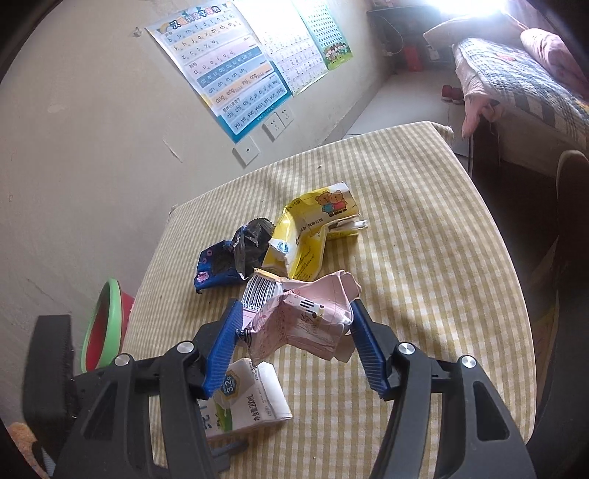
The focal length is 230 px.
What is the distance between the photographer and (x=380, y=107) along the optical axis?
1.238 m

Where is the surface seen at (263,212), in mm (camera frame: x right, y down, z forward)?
(-43, -49, 304)

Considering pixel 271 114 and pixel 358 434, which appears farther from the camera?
pixel 271 114

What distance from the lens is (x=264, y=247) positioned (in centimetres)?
23.4

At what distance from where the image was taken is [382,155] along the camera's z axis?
263 mm

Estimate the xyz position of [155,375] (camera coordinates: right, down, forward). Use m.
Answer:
(-0.049, 0.045, 0.060)

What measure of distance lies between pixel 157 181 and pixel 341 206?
1.981 feet

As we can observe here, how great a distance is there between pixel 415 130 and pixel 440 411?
1.090 feet

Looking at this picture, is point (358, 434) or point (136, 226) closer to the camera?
point (358, 434)

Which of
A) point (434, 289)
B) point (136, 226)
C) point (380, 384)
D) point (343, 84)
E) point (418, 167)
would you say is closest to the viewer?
point (380, 384)

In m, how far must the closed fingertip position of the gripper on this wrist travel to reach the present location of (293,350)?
0.067

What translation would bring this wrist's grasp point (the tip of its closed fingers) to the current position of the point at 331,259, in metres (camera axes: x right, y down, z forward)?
(0.033, -0.026, 0.080)

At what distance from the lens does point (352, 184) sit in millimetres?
253

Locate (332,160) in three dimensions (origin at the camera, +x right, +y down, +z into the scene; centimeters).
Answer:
(5.4, -12.6, 30.3)

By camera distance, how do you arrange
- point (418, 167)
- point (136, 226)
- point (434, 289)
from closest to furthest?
point (434, 289), point (418, 167), point (136, 226)

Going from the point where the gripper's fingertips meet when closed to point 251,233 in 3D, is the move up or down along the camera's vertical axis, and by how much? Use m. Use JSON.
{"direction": "up", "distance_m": 0.052}

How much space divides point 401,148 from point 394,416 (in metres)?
0.296

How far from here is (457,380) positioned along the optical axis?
5.2 centimetres

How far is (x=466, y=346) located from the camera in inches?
4.42

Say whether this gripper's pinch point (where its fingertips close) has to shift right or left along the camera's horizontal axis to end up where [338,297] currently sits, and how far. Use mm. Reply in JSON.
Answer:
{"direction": "right", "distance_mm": 21}

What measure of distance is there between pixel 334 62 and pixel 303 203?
1.328m

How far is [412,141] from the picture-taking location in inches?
9.87

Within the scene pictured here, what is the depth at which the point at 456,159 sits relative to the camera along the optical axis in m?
0.202

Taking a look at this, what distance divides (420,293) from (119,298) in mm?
476

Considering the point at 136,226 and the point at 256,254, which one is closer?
the point at 256,254

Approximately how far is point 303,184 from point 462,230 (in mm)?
210

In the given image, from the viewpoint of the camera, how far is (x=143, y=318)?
0.303m
